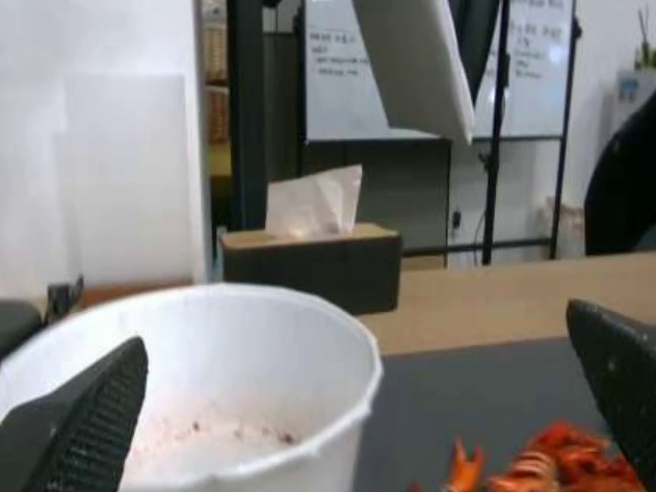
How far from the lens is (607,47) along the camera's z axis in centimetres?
238.4

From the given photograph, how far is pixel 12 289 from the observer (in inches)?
29.63

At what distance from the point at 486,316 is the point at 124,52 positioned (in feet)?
1.873

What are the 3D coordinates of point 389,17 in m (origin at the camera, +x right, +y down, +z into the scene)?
(0.128, -0.355, 1.081)

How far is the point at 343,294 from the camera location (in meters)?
0.661

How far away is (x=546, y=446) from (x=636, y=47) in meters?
2.532

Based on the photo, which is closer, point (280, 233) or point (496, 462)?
point (496, 462)

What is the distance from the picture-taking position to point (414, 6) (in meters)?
0.965

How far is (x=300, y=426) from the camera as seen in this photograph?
15.17 inches

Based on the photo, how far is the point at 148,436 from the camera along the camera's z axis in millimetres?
387

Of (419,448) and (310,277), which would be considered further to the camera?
(310,277)

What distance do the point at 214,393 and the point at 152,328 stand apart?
0.210 feet

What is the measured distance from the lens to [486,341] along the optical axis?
1.955 feet

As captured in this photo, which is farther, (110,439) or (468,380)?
(468,380)

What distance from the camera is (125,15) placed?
719 mm

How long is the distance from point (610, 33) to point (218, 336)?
2.520 meters

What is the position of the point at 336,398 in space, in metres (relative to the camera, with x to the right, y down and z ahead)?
(0.006, 0.083, 0.363)

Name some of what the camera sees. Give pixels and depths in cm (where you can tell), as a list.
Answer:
- container (230, 454)
- dark grey mat (457, 391): 48.8 cm
